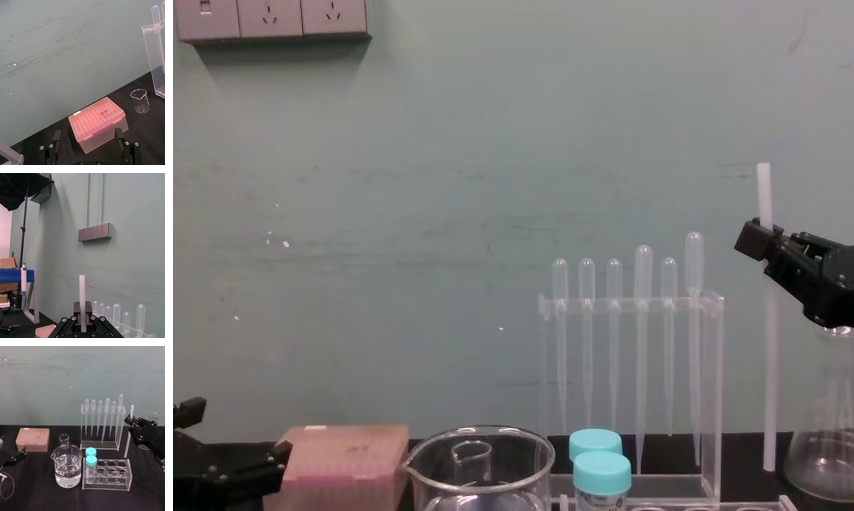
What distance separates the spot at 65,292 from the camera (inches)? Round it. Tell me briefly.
Estimated at 44 in.
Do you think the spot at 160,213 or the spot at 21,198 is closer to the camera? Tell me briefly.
Should be the spot at 160,213.
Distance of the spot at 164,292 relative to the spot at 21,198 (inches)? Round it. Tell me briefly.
Just about 57 in.
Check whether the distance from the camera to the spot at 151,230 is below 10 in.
no
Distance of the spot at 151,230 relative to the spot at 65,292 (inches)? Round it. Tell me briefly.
Just about 31 in.
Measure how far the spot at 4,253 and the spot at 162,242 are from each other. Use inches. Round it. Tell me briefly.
Estimated: 100 in.
